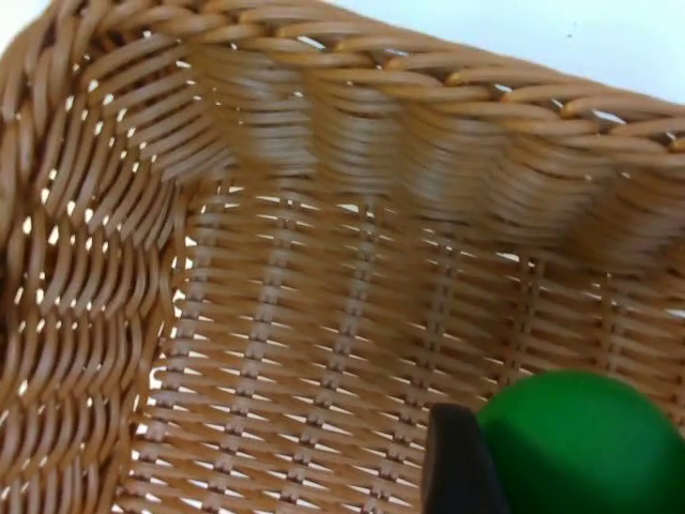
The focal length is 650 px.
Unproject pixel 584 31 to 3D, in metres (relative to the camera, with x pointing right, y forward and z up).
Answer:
(0.110, 0.298, 0.111)

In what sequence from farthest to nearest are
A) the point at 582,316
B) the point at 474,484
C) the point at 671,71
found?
the point at 671,71 > the point at 582,316 > the point at 474,484

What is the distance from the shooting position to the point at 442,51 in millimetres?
145

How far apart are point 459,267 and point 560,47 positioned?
0.441 feet

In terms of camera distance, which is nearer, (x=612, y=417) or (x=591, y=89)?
(x=612, y=417)

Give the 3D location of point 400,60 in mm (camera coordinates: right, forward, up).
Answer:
(13, 146, 48)

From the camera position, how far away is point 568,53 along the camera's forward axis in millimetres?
299

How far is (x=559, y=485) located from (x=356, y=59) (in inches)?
3.86

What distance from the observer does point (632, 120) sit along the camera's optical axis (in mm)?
145

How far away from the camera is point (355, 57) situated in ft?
0.49

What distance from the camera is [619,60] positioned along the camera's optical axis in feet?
0.95

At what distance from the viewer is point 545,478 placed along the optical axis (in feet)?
0.38

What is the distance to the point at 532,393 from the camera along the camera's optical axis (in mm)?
123

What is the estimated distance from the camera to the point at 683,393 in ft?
0.70

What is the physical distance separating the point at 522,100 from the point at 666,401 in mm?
127

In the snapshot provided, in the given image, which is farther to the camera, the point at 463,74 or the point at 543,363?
the point at 543,363

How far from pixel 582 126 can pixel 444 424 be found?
0.08 metres

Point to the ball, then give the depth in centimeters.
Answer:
(583, 446), 11.5 centimeters
